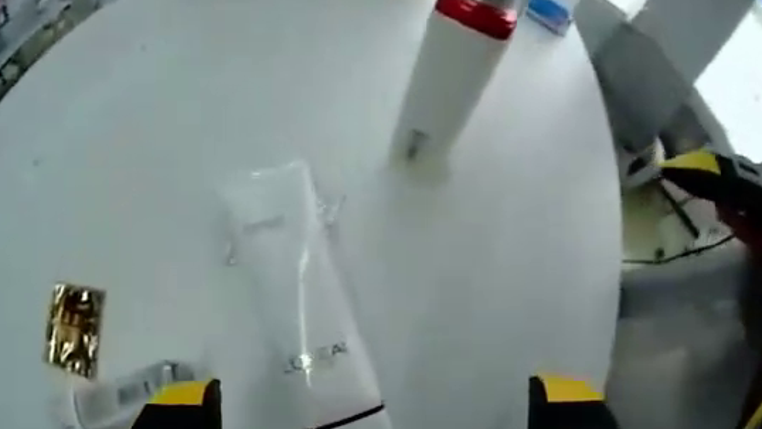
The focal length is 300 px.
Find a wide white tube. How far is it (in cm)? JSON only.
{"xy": [325, 365], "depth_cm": 13.1}
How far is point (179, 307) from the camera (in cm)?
15.5
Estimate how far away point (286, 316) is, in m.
0.147
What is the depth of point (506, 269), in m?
0.196
